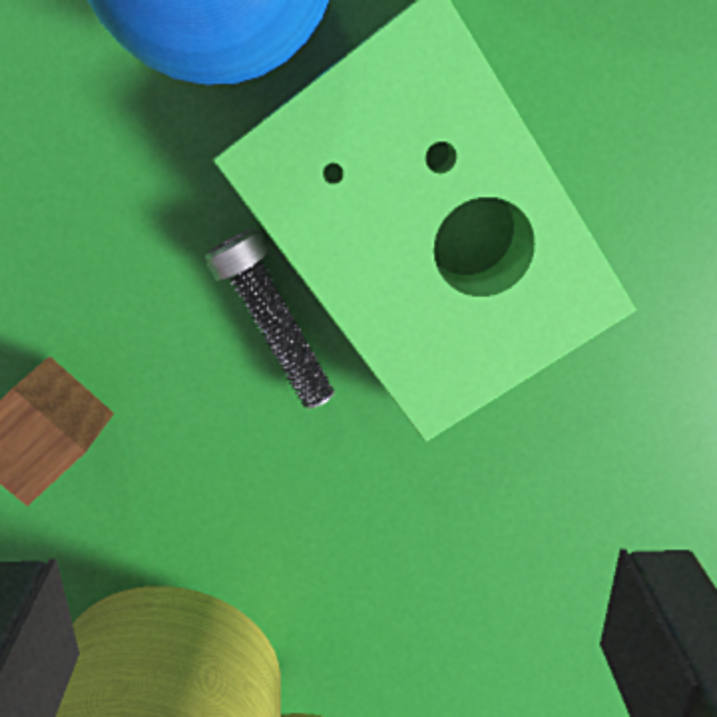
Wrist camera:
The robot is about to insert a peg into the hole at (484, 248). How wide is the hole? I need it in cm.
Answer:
2.8
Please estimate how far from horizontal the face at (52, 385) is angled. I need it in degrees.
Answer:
90
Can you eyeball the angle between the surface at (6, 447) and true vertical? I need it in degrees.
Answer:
90
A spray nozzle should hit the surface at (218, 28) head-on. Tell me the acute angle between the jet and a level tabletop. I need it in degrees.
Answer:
47
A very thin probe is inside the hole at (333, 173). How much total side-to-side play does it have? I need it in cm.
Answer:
0.6
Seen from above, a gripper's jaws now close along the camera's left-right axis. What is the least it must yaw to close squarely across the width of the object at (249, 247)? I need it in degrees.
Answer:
24
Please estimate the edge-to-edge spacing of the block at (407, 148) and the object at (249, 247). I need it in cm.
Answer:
0.5
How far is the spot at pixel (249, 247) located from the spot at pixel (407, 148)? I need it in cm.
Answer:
5.4
